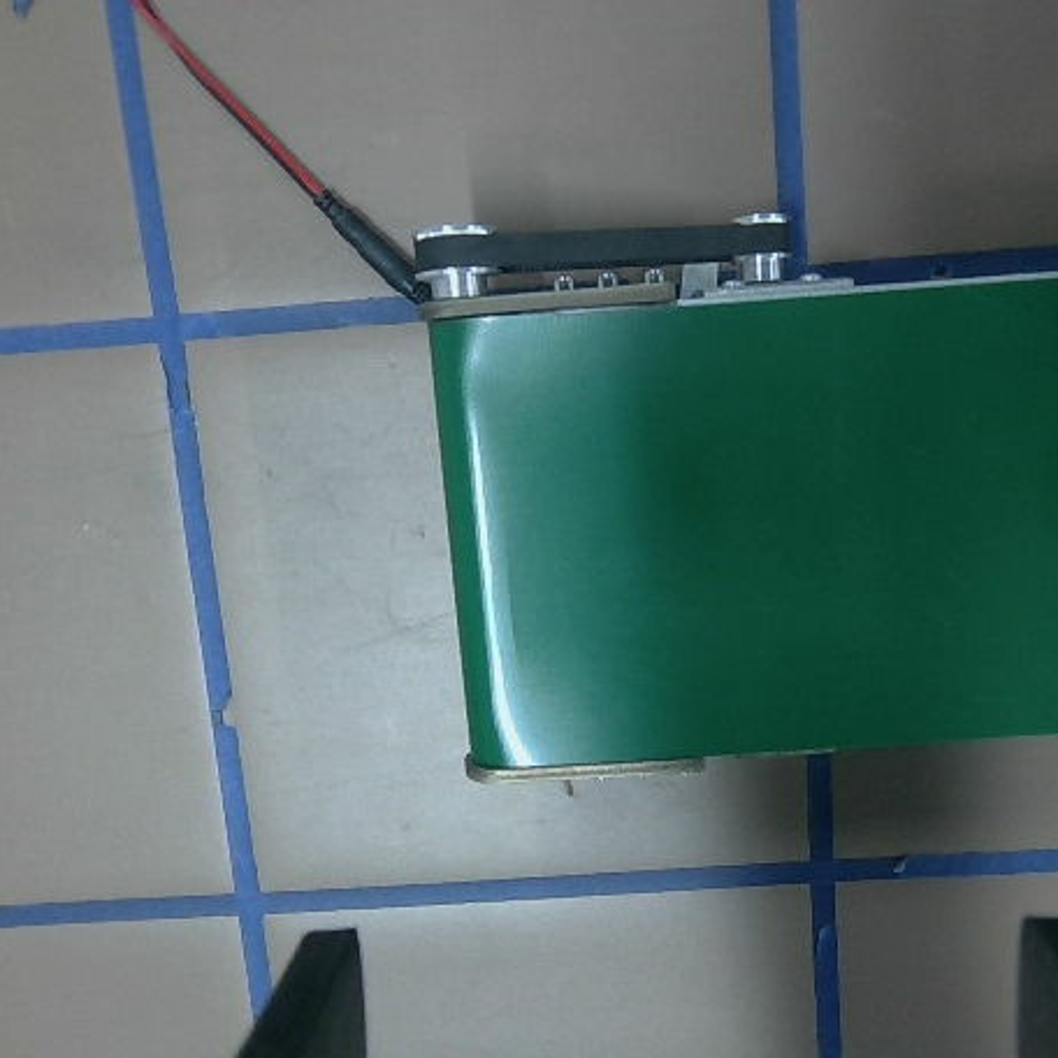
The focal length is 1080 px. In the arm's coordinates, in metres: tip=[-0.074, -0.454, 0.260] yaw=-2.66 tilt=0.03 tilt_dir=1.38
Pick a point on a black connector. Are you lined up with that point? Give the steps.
Black connector: at (388, 261)
Spot straight below the gripper: (652, 652)
Error right in the picture ≈ -0.094 m
Error up in the picture ≈ 0.136 m
Picture right, in the arm's axes = (cos(yaw), sin(yaw)) = (cos(-2.66), sin(-2.66)) = (-0.886, -0.463)
Picture up, in the arm's axes = (-sin(yaw), cos(yaw)) = (0.463, -0.886)
Move = error right · picture right + error up · picture up = -0.094 · (-0.886, -0.463) + 0.136 · (0.463, -0.886) = (0.146, -0.077) m
Target = tip + move = (-0.074, -0.454) + (0.146, -0.077) = (0.072, -0.531) m
Distance to move = √(0.146² + (-0.077)²) = 0.165 m
Lined up (within 0.02 m)? 0.165 ≥ 0.02, so no
